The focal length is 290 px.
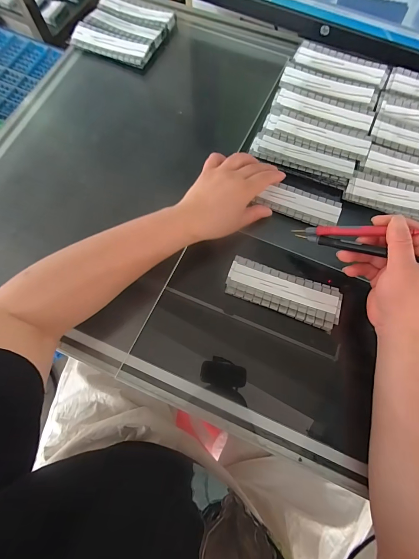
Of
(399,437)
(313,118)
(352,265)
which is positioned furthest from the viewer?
(313,118)

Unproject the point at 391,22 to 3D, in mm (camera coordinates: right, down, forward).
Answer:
(254, -359, 404)

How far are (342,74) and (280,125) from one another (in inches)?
5.53

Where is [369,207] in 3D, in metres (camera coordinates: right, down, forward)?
(0.206, -0.092, 0.373)

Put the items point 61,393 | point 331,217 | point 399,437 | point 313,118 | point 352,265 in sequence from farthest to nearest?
point 61,393 → point 313,118 → point 331,217 → point 352,265 → point 399,437

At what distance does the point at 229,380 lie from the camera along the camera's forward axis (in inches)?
27.03

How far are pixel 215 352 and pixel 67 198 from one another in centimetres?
115.5

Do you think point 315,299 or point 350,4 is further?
point 350,4

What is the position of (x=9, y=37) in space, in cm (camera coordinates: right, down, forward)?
(-58.2, -70.5, 84.3)

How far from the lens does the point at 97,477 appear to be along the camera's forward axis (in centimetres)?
38.0

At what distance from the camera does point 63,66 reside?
1.581 ft

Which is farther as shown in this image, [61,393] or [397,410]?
[61,393]

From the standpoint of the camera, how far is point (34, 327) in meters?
0.251

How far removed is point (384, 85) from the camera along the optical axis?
1.388ft

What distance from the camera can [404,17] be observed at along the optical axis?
0.392 meters

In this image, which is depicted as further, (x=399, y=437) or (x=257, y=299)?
(x=257, y=299)

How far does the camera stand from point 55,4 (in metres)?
1.029

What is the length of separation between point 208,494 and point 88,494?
0.191 meters

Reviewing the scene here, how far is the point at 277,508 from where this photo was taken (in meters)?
0.418

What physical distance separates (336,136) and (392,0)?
0.188 metres

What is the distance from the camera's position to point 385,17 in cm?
40.2

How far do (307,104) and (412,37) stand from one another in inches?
6.71

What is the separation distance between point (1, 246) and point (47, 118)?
0.692 ft
